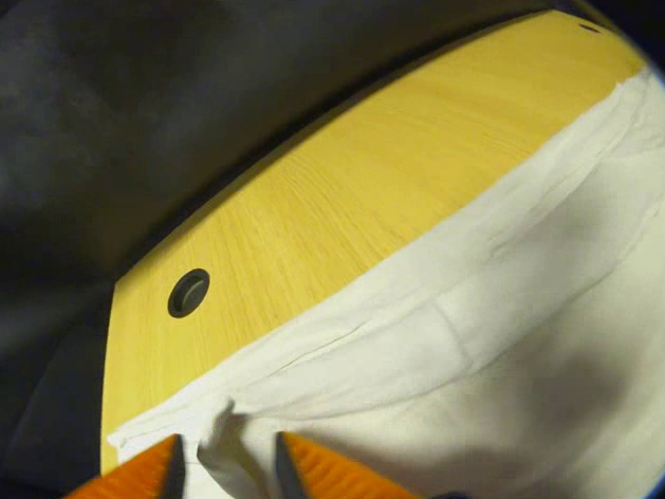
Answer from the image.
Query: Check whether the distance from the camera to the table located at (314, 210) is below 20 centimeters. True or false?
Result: false
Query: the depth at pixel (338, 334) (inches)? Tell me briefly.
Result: From where the picture was taken, pixel (338, 334) is about 7 inches away.
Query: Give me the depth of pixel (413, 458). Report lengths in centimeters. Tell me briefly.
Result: Pixel (413, 458) is at a depth of 11 centimeters.
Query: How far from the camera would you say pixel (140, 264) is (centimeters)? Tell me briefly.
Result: Pixel (140, 264) sits 35 centimeters from the camera.
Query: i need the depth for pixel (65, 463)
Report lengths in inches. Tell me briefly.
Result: The range from the camera to pixel (65, 463) is 13 inches.
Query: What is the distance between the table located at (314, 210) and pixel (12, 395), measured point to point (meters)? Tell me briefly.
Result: From the table located at (314, 210) to pixel (12, 395) it is 0.48 meters.
